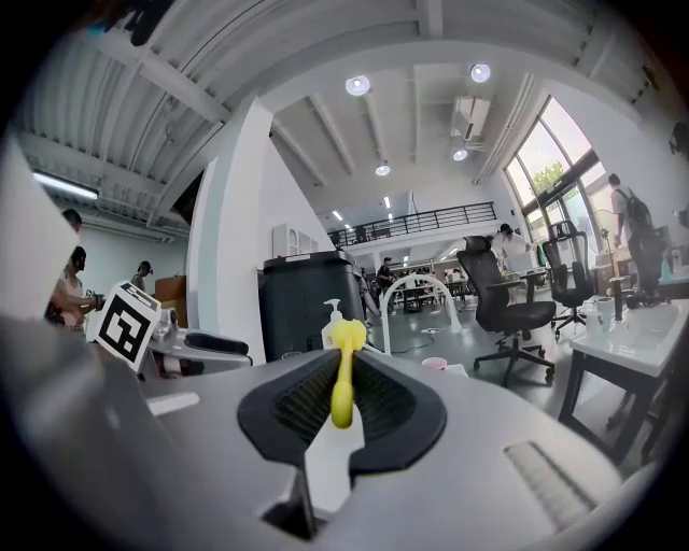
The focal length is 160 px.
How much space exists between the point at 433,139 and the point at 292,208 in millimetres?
5048

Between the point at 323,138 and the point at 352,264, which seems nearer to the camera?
the point at 352,264

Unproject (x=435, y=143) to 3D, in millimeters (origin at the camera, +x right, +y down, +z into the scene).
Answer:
(2904, -4191, 4189)

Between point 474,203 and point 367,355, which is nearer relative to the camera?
point 367,355

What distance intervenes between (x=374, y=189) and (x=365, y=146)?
1616 millimetres

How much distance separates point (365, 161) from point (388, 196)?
1584 millimetres

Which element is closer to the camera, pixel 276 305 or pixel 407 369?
pixel 407 369

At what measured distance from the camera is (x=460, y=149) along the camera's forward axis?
154.80 inches

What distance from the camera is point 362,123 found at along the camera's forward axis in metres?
3.989

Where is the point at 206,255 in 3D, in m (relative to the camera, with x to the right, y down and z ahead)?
(-0.671, -0.067, 0.623)

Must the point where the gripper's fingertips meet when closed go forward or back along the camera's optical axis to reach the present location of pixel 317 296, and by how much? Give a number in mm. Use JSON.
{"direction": "forward", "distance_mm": 698}

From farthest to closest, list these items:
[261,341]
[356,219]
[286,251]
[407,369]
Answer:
1. [356,219]
2. [286,251]
3. [261,341]
4. [407,369]

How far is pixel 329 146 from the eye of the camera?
15.961 feet

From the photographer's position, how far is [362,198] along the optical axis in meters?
6.036

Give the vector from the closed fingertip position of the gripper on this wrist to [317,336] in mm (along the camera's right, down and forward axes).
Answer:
(-147, 280, 661)

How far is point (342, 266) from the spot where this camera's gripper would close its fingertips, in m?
0.755

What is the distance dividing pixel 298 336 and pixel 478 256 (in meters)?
1.531

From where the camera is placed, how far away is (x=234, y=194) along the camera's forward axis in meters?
0.688

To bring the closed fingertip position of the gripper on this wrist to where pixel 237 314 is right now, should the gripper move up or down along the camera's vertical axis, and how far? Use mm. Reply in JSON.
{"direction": "down", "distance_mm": 152}

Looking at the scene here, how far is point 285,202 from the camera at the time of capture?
260.4cm

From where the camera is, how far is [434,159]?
492.9 centimetres

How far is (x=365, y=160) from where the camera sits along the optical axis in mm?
5455

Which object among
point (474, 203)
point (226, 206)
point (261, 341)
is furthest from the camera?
point (474, 203)

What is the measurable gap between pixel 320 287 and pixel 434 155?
259.24 inches

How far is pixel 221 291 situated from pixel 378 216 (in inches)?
261.01

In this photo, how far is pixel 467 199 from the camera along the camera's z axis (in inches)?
189.19

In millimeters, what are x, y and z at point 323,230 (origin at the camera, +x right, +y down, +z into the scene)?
(-616, -983, 4000)
